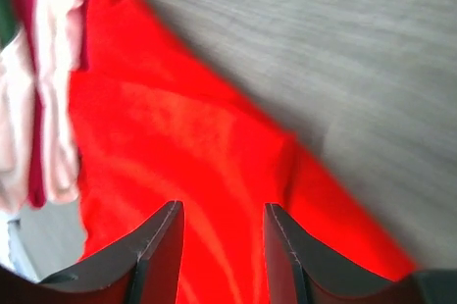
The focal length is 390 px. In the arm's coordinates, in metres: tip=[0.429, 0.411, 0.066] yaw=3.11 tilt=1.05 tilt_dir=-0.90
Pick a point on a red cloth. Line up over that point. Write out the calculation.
Red cloth: pixel (165, 132)
Going straight down, the gripper lands at: (266, 198)
Offset right in the picture ≈ -0.069 m
Offset up in the picture ≈ 0.025 m
Picture right, in the arm's axes = (cos(yaw), sin(yaw)) = (cos(3.11), sin(3.11)) = (-1.000, 0.032)
Picture up, in the arm's axes = (-sin(yaw), cos(yaw)) = (-0.032, -1.000)
Move = offset right × picture right + offset up × picture up = -0.069 × (-1.000, 0.032) + 0.025 × (-0.032, -1.000) = (0.068, -0.027) m
Goal = tip + move = (0.429, 0.411) + (0.068, -0.027) = (0.497, 0.384) m
Length of the move = √(0.068² + (-0.027)²) = 0.073 m
Lined up before the move (within 0.02 m)? 0.073 ≥ 0.02, so no
